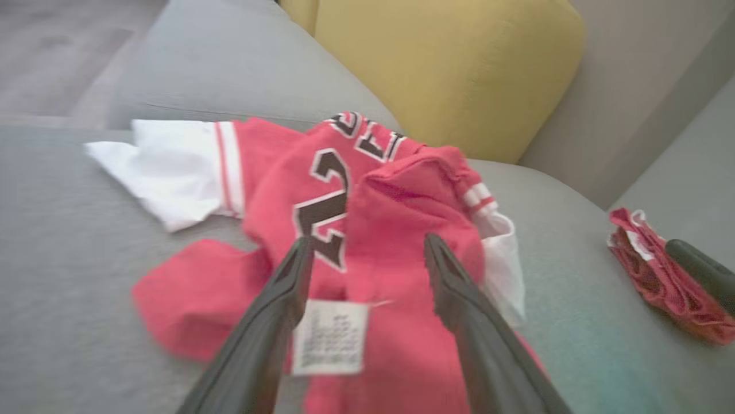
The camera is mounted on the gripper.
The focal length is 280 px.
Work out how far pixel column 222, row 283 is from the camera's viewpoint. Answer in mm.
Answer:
140 mm
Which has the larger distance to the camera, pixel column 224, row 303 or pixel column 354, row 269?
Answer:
pixel column 354, row 269
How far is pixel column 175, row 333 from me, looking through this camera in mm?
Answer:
127 mm
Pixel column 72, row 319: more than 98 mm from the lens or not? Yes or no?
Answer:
yes
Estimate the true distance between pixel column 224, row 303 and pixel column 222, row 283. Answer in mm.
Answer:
12 mm
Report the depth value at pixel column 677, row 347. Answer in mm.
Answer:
264 mm
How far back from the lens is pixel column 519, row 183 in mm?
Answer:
462 mm
